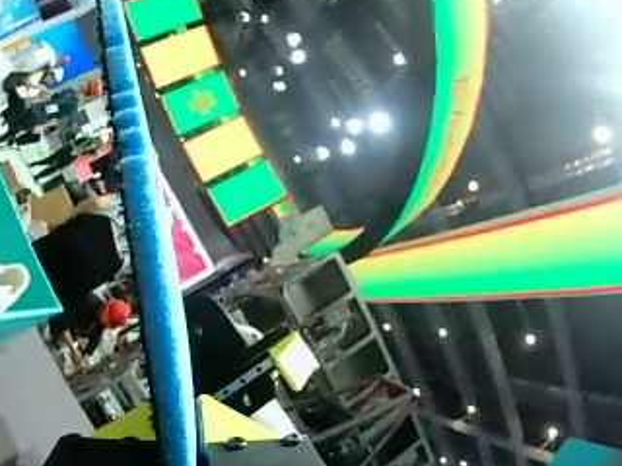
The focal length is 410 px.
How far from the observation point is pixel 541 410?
17.799 feet

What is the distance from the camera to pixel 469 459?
6747 millimetres

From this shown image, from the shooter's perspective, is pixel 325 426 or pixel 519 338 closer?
pixel 325 426

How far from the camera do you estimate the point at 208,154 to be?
22.611 ft

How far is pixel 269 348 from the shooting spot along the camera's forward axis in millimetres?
312

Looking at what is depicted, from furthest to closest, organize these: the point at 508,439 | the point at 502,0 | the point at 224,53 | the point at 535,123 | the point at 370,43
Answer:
the point at 224,53
the point at 508,439
the point at 370,43
the point at 535,123
the point at 502,0

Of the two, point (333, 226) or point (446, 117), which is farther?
point (333, 226)

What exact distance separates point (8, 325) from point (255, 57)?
7.577 meters

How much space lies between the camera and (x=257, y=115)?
24.865ft

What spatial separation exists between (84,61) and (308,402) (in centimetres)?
617.1

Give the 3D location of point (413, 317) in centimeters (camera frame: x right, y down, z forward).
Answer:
(186.6, 145.5, 710.0)

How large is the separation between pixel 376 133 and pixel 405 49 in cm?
142.2

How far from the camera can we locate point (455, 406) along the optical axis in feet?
22.488

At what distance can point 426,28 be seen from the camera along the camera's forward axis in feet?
15.397

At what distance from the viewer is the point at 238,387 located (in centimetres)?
29.5

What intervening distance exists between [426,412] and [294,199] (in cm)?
484.6

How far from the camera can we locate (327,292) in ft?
8.657

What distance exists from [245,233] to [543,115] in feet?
16.790

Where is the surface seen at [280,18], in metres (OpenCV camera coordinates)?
(-0.329, -3.669, 6.389)

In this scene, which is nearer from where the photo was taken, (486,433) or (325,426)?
(325,426)

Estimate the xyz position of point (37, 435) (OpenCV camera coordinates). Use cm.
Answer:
(-42.8, 34.1, 50.4)

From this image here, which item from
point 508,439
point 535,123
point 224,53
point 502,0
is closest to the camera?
point 502,0

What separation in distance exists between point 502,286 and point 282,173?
4.520m
